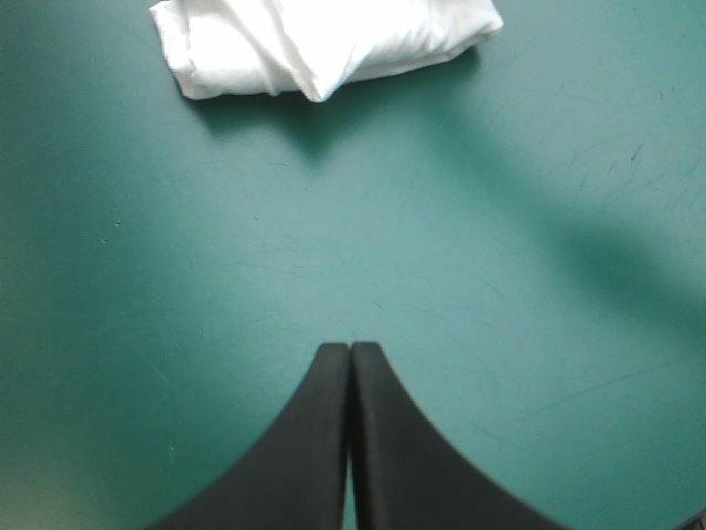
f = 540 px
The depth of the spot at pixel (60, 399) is 32.0 centimeters.
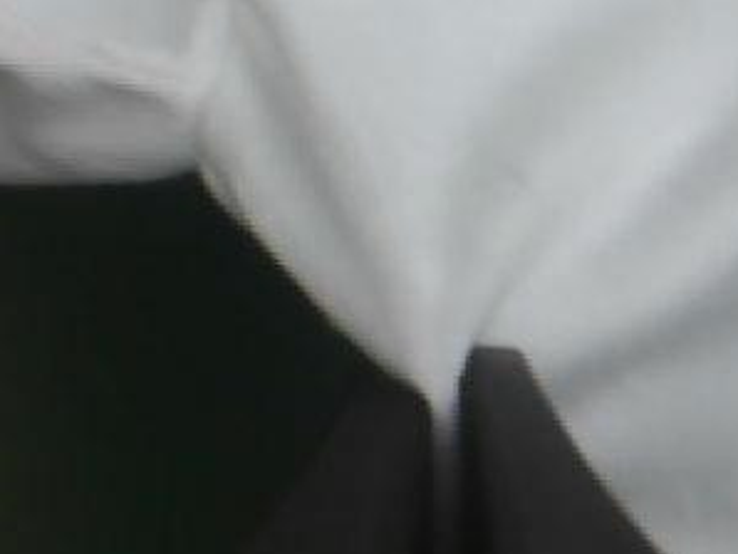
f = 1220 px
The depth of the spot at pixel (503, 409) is 10.3 centimeters.
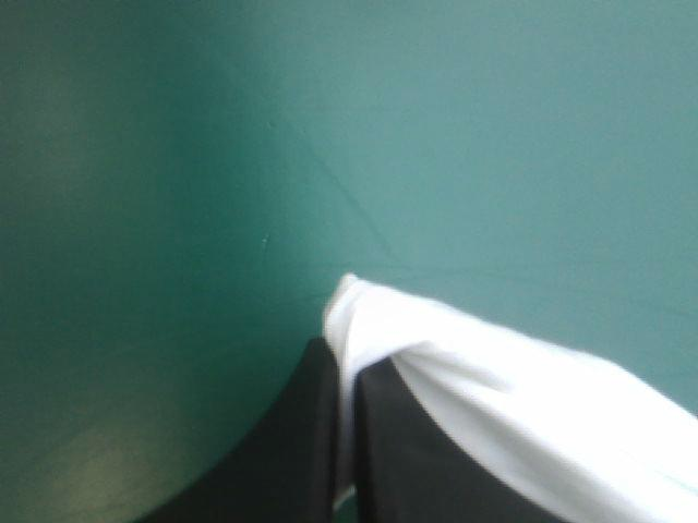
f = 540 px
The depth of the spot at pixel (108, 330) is 19.5 centimeters.
